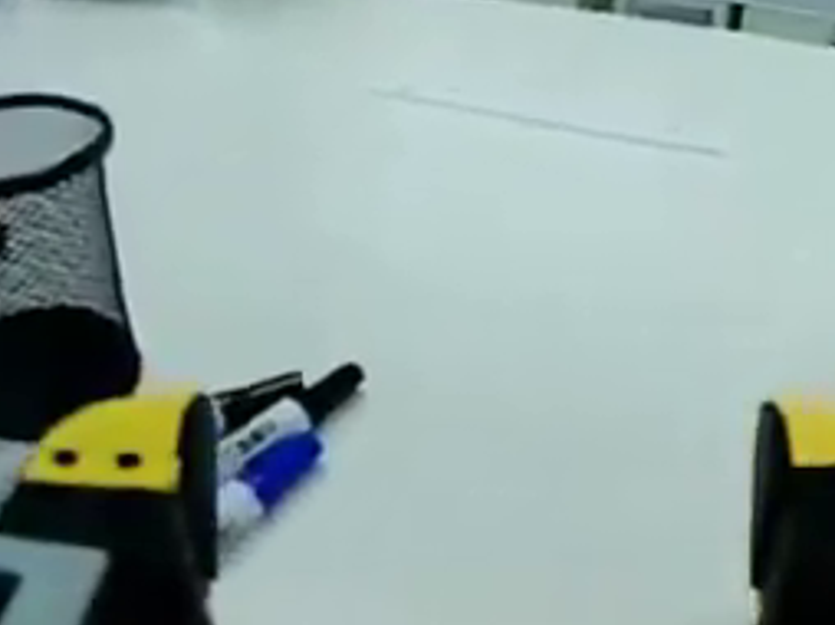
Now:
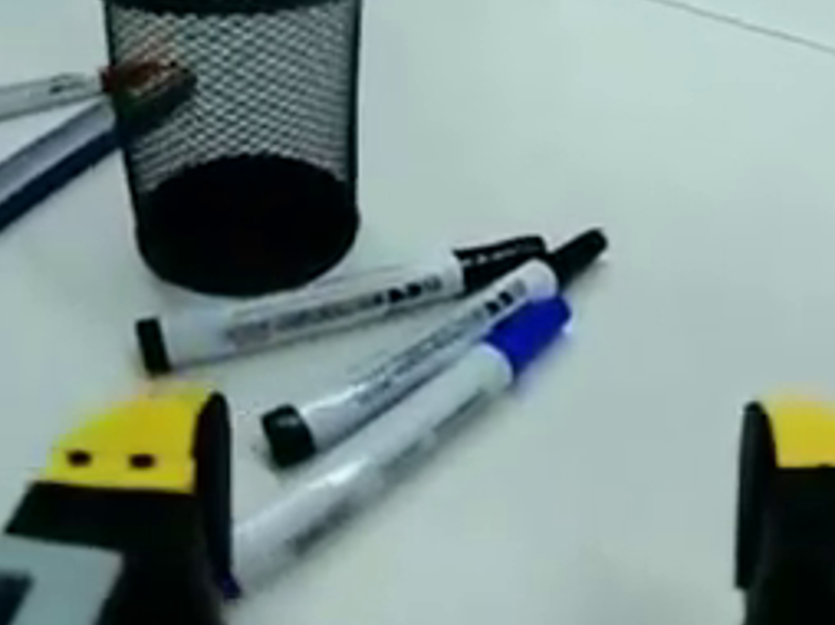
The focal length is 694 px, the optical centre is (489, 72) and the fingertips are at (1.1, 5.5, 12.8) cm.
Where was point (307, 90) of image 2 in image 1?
[60, 254]
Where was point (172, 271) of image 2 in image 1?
out of view
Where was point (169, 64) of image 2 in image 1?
out of view
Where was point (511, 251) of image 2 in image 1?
[269, 389]
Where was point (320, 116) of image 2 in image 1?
[89, 272]
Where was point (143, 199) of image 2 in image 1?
out of view
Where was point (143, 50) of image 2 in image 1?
out of view
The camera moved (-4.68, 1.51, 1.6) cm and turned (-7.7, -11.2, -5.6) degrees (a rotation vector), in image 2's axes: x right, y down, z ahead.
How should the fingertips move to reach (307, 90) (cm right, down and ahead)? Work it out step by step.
Same point in image 1: (60, 254)
Lens distortion: too large to triangulate
Depth by eye ≈ 18.6 cm
Right of the camera = (x − centre x) × depth / focal length = (307 − 489) × 18.6 / 694 = -4.9 cm
Down from the camera = (y − centre y) × depth / focal length = (90 − 72) × 18.6 / 694 = 0.5 cm
From the fingertips = (right, down, depth) − fingertips = (-4.9, 0.5, 18.6) − (1.1, 5.5, 12.8) = (-6.0, -5.0, 5.8) cm
Would the fingertips close on that exact spot? no
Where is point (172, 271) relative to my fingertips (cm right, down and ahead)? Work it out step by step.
Same point in image 1: out of view, so can't triangulate
Depth by eye ≈ 19.7 cm
Right of the camera ≈ -10.0 cm
Down from the camera ≈ 6.3 cm
From the fingertips = (right, down, depth) − fingertips = (-10.0, 6.3, 19.7) − (1.1, 5.5, 12.8) = (-11.1, 0.8, 6.9) cm
Would the fingertips close on that exact spot? no
